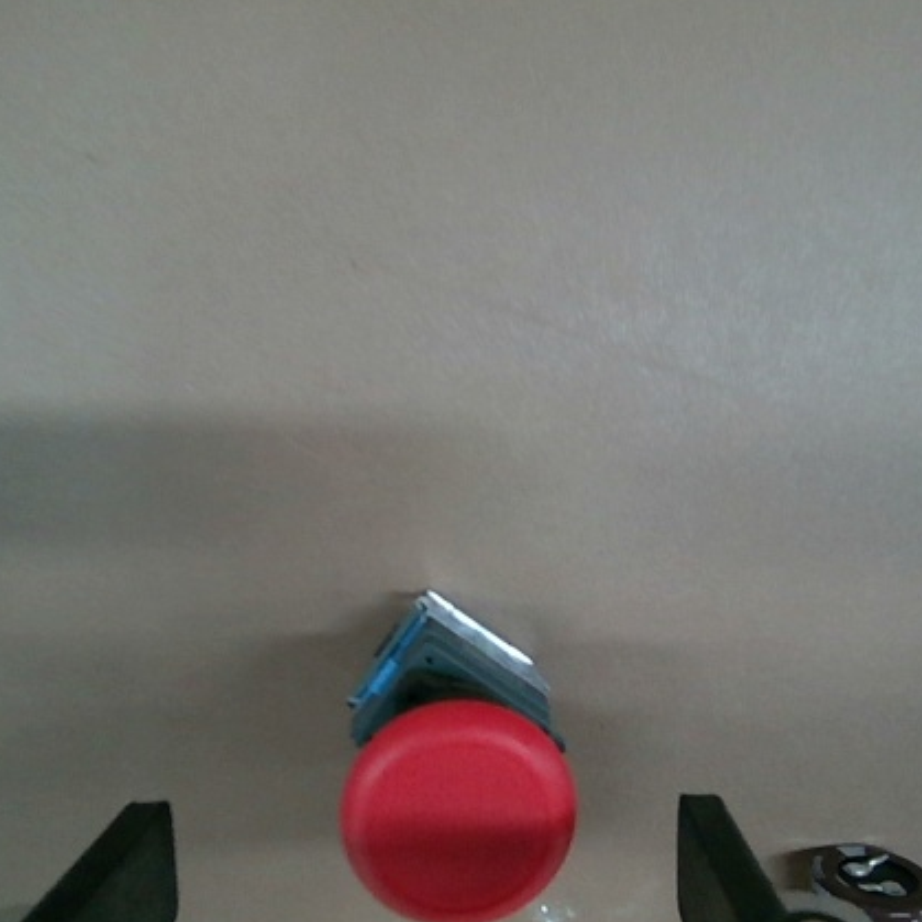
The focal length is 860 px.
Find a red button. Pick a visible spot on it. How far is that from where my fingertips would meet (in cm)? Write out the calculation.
Where the fingertips would meet: pixel (430, 818), depth ≈ 16.4 cm
Red button: pixel (461, 793), depth ≈ 13.6 cm
Forward = object depth − fingertip depth = 13.6 − 16.4 = -2.8 cm
Right of the fingertips ≈ 0.7 cm
Down from the fingertips ≈ -1.5 cm
Total distance = √(forward² + right² + down²) = √((-2.8)² + 0.7² + (-1.5)²) = 3.3 cm
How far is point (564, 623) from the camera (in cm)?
21.1
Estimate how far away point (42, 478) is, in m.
0.20
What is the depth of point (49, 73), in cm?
18.7
